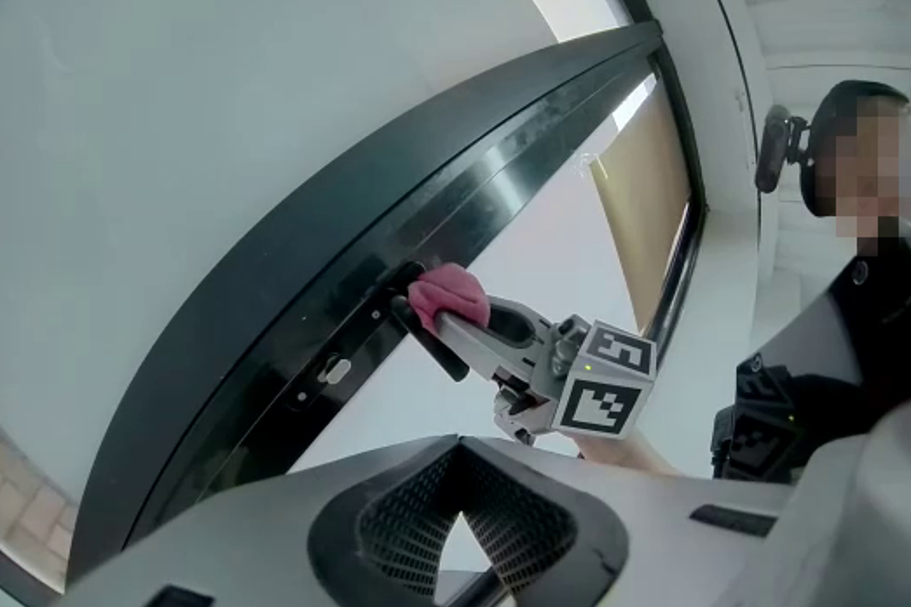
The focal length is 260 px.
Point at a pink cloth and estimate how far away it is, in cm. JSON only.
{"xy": [449, 286], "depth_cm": 26.3}
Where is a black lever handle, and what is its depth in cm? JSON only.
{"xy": [449, 360], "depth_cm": 26.9}
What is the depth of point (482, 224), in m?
0.329
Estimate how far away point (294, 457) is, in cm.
23.3
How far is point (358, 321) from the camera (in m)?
0.252
